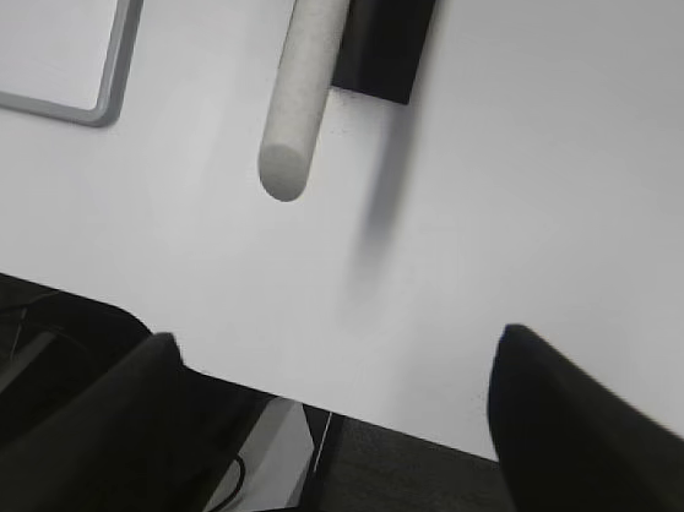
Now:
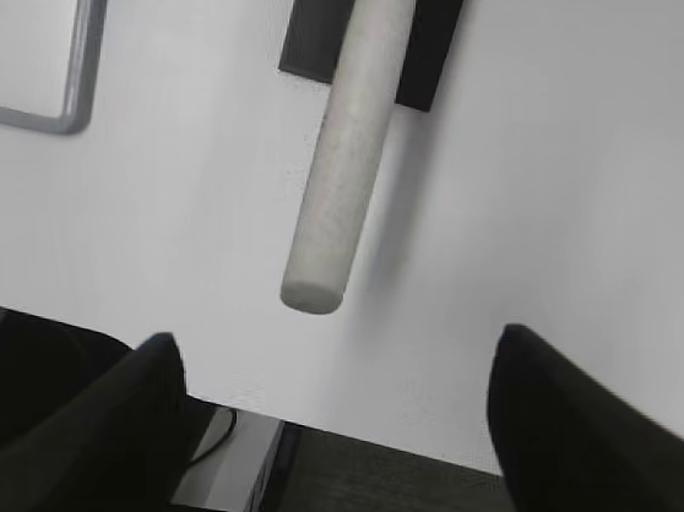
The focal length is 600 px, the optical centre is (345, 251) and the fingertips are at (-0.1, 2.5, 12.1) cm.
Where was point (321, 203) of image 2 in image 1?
[289, 77]
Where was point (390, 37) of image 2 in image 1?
out of view
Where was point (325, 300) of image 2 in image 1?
[293, 170]
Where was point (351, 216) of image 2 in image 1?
[312, 87]
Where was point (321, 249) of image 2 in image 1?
[289, 115]
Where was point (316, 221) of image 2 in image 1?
[285, 92]
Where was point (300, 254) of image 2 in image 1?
[272, 122]
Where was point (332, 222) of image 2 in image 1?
[298, 93]
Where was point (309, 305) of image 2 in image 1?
[281, 183]
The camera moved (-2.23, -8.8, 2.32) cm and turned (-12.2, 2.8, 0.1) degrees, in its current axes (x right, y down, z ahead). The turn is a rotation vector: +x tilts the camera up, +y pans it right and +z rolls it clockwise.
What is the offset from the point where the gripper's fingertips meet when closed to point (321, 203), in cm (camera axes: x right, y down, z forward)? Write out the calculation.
In image 1: (289, 77)
Lens distortion: small
Without the rotation = (289, 77) rotated by (12.2, -2.8, -0.1) degrees = (252, -75)
Parallax in y = -75 - 203 = -278 px
Pixels from centre = -75 - 251 = -326 px
Depth = (focal length * move down - pixels from centre * move ahead) / parallax = (600 * (-8.8) - (-326) * 2.32) / (-278) = (-5280 - (-756.32)) / (-278) = -4523.68 / (-278) = 16.3 cm
Right of the camera = (x - centre x) * depth / focal length = (321 - 345) * 16.3 / 600 = -0.7 cm
Down from the camera = (y - centre y) * depth / focal length = (203 - 251) * 16.3 / 600 = -1.3 cm
Offset = (right, down, depth) - fingertips = (-0.7, -1.3, 16.3) - (-0.1, 2.5, 12.1) = (-0.6, -3.8, 4.2) cm
Between the fingers? no
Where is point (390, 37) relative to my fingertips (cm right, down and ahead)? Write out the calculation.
In image 1: out of view, so can't triangulate
Depth by eye: about 16.2 cm
Right of the camera = (x - centre x) * depth / focal length = (390 - 345) * 16.2 / 600 = 1.2 cm
Down from the camera = (y - centre y) * depth / focal length = (37 - 251) * 16.2 / 600 = -5.8 cm
Offset = (right, down, depth) - fingertips = (1.2, -5.8, 16.2) - (-0.1, 2.5, 12.1) = (1.3, -8.3, 4.1) cm
Between the fingers? no
